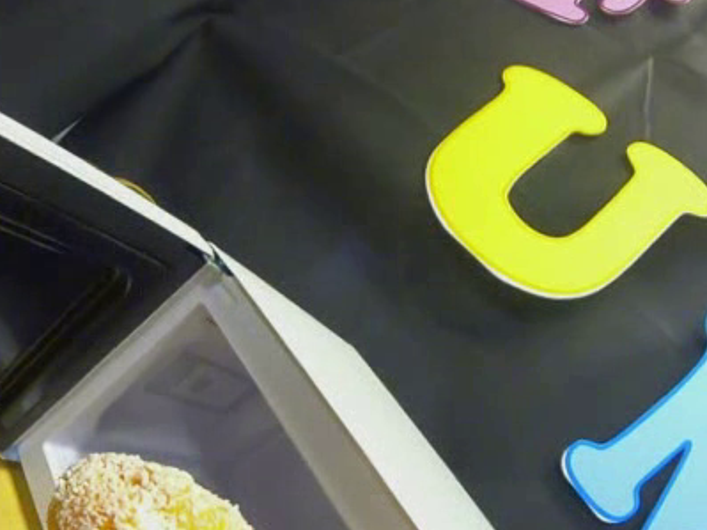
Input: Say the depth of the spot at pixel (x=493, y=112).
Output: 0.762 metres.
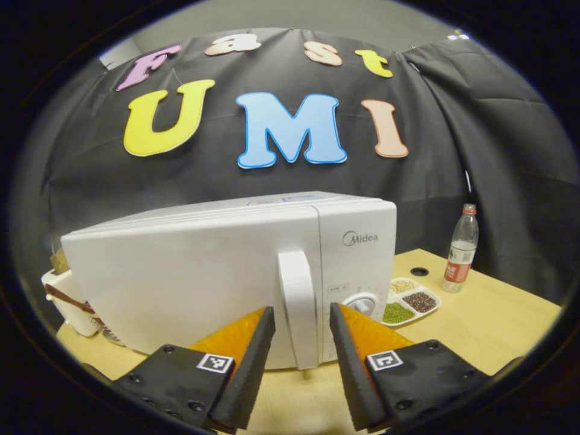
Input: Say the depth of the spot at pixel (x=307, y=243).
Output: 0.154 metres.
